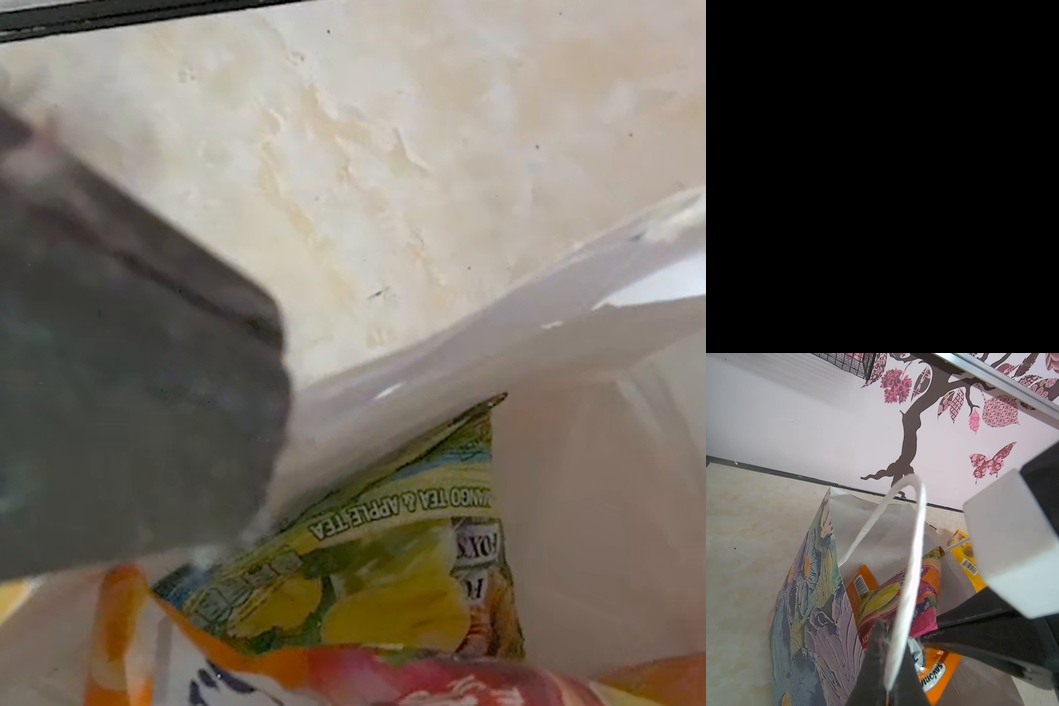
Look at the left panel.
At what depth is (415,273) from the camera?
0.411 meters

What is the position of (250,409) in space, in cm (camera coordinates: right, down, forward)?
(-0.6, 0.4, 6.0)

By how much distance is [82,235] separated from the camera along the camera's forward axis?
5.5 cm

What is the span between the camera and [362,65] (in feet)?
1.480

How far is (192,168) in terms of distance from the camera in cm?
43.2

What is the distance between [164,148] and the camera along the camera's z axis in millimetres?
436

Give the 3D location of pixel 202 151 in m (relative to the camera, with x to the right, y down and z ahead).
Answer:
(-0.064, -0.082, 0.435)

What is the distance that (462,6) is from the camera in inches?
18.23

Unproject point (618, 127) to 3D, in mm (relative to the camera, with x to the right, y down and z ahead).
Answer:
(129, -99, 439)

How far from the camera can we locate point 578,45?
45.5 cm

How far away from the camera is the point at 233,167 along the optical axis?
1.419 ft

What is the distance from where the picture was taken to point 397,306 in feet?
1.330
